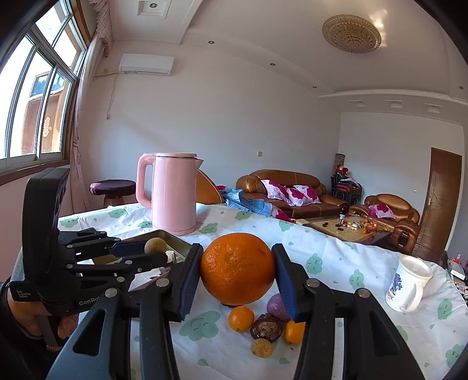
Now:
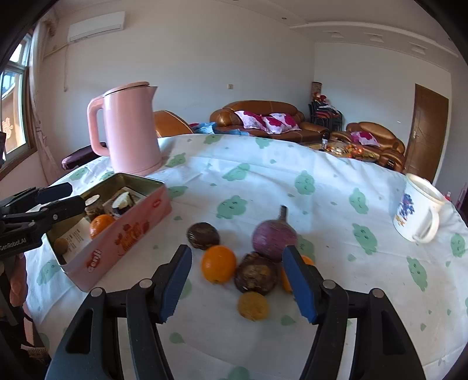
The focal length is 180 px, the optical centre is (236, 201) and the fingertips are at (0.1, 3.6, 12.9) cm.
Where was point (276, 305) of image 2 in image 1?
[278, 350]
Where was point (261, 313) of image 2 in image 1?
[267, 352]
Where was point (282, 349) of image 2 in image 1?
[278, 378]
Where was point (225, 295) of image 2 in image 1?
[242, 340]
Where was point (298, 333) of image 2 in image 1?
[291, 369]
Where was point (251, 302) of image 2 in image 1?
[261, 344]
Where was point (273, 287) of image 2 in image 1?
[278, 337]
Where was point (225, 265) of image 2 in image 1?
[246, 319]
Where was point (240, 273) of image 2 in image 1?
[256, 325]
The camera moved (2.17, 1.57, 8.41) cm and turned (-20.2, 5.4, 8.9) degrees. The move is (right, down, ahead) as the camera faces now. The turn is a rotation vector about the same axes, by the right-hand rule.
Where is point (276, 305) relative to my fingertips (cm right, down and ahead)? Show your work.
Same point in image 1: (278, 350)
Lens distortion: too large to triangulate
Estimated depth ≈ 14.9 cm
Right of the camera ≈ 3.9 cm
Down from the camera ≈ 10.1 cm
From the fingertips = (right, down, depth) - fingertips = (3.9, 10.1, 14.9) - (0.1, 3.6, 12.9) = (3.8, 6.5, 2.0) cm
Between the fingers? no
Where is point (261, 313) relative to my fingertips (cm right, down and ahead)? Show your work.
Same point in image 1: (267, 352)
Lens distortion: too large to triangulate
Estimated depth ≈ 12.8 cm
Right of the camera ≈ 2.1 cm
Down from the camera ≈ 9.4 cm
From the fingertips = (right, down, depth) - fingertips = (2.1, 9.4, 12.8) - (0.1, 3.6, 12.9) = (2.0, 5.8, -0.1) cm
Between the fingers? no
